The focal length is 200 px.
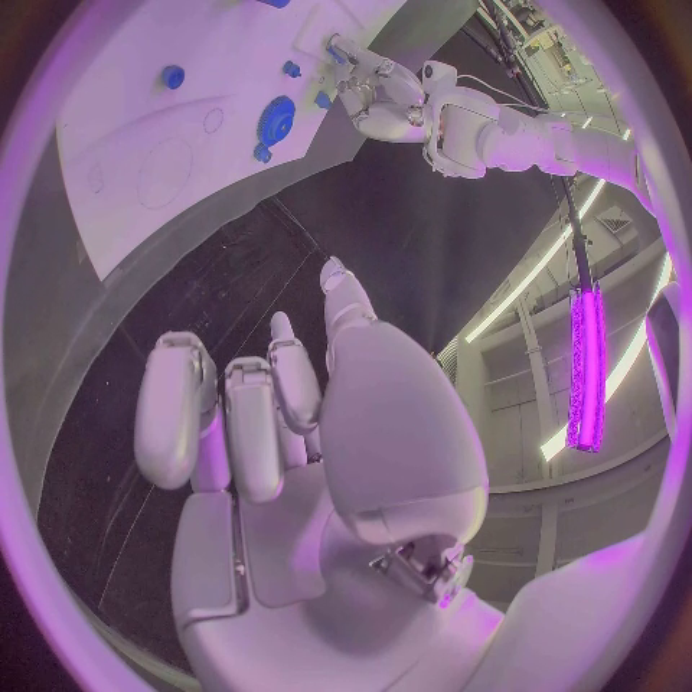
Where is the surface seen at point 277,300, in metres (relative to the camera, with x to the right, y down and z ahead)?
(-0.276, -0.158, 0.831)

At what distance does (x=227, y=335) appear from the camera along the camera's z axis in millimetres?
682

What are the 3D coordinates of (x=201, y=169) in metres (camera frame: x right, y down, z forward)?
(-0.155, -0.157, 0.150)

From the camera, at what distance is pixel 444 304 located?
1.17 m

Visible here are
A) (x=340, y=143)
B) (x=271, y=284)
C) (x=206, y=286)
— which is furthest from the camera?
(x=271, y=284)

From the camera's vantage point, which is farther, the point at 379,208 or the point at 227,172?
the point at 379,208

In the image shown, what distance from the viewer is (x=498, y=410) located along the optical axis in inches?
79.52

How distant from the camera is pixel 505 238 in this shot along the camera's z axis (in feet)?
2.73

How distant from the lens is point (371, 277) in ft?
3.70

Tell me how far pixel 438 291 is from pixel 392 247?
1.276ft

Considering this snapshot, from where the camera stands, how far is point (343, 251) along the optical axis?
1.05m

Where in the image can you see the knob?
(274, 118)

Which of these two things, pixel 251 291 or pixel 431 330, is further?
pixel 431 330

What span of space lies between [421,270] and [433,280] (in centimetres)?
9.7

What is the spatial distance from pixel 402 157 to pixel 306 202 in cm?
51.3

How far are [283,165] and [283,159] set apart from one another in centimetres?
1.7

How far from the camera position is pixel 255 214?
2.625ft

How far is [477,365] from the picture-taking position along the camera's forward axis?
6.906 ft
